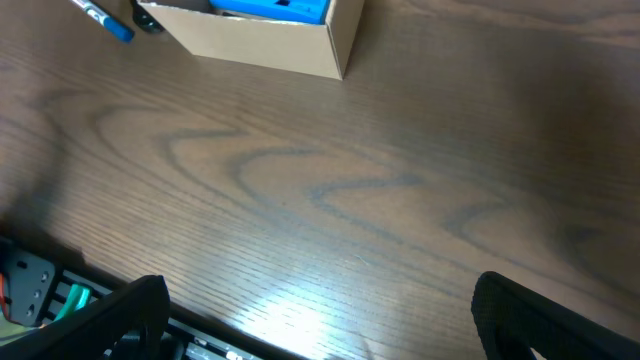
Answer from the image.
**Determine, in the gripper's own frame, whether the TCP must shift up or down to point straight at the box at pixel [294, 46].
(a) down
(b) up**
b

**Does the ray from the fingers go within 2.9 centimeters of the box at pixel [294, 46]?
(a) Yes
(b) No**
b

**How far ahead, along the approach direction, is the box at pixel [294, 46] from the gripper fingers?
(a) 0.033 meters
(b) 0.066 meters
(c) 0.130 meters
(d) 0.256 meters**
d

